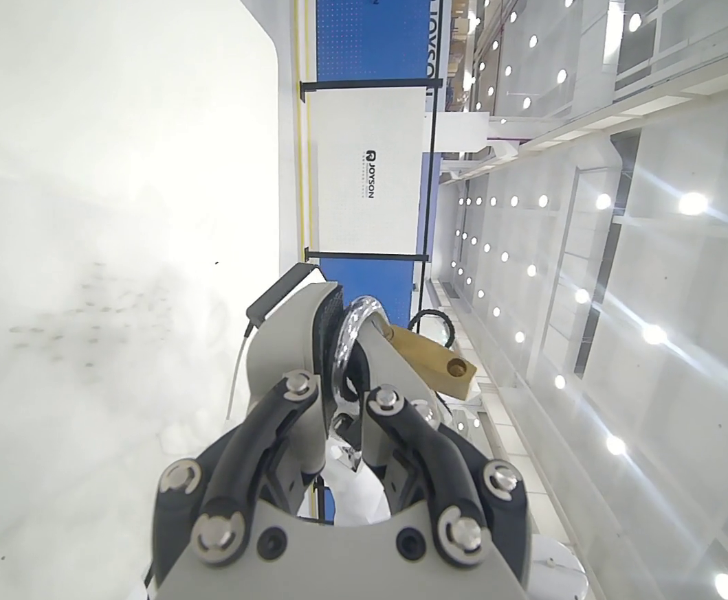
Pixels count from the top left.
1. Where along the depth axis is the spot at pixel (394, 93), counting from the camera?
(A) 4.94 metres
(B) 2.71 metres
B
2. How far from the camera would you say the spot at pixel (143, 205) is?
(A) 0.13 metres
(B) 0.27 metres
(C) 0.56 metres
B
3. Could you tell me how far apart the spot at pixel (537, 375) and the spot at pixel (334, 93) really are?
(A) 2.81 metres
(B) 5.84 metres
B
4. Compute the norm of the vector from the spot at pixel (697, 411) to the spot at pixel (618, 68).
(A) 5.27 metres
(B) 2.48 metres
A
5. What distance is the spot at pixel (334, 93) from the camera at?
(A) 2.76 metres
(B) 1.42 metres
A
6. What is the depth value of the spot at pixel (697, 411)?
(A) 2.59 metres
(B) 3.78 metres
B
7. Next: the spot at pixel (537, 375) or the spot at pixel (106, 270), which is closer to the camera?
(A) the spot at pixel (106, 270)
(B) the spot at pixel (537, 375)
A
